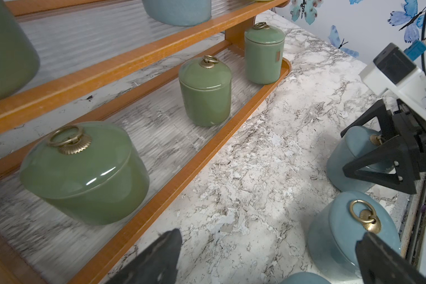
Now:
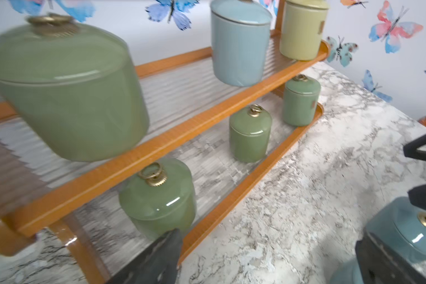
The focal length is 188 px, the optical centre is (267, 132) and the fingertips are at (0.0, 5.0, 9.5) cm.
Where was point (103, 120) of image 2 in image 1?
out of view
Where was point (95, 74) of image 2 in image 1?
out of view
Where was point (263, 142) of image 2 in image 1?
[224, 101]
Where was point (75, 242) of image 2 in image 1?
out of view
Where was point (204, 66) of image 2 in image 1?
[133, 6]
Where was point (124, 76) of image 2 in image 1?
out of view
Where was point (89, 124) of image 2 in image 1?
out of view
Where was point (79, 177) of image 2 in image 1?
out of view
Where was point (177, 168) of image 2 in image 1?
[108, 132]
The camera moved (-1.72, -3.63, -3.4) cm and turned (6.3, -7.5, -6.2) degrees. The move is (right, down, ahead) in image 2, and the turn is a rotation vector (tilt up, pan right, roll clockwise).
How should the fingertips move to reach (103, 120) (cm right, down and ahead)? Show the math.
Same point in image 1: out of view, so can't triangulate
Depth by eye ≈ 13.8 cm
Right of the camera = (x − centre x) × depth / focal length = (103 − 267) × 13.8 / 188 = -12.0 cm
Down from the camera = (y − centre y) × depth / focal length = (120 − 132) × 13.8 / 188 = -0.9 cm
From the fingertips = (right, down, depth) − fingertips = (-12.0, -0.9, 13.8) − (0.0, 5.0, 9.5) = (-12.0, -5.9, 4.3) cm
Between the fingers? no
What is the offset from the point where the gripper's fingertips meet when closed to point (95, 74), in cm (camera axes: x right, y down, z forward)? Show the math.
Same point in image 1: out of view, so can't triangulate
Depth by eye ≈ 12.3 cm
Right of the camera ≈ -11.3 cm
Down from the camera ≈ -3.5 cm
From the fingertips = (right, down, depth) − fingertips = (-11.3, -3.5, 12.3) − (0.0, 5.0, 9.5) = (-11.3, -8.5, 2.8) cm
Between the fingers? no
